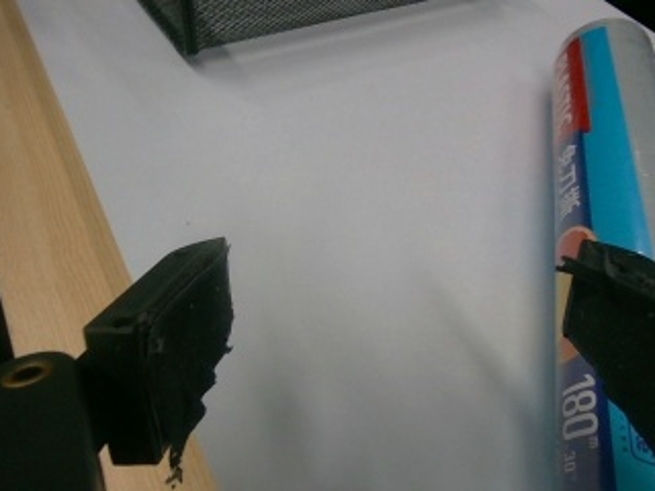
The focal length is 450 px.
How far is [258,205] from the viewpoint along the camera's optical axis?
0.228 meters

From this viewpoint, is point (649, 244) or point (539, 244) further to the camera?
point (539, 244)

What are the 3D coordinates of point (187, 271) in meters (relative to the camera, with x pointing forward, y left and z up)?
(0.083, 0.026, -0.005)

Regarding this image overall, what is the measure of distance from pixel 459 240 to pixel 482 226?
0.063 ft

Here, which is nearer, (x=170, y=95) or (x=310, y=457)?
(x=310, y=457)

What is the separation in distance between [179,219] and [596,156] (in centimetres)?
20.5

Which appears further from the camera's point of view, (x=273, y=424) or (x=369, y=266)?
(x=369, y=266)

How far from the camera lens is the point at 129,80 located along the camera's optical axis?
0.268m

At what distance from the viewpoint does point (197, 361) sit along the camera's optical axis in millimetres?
83

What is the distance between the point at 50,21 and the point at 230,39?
11.2 centimetres

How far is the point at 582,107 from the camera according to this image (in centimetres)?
23.7

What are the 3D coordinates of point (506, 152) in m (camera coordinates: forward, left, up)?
(0.280, -0.116, 0.060)

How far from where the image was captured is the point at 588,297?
83 millimetres

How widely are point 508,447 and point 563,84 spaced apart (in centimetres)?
21.4

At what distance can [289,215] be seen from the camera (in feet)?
0.744

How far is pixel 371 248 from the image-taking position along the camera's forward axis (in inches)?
8.74

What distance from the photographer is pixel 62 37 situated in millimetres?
282

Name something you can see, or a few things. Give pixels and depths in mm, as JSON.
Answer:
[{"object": "roll", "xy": [627, 205], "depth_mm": 185}]
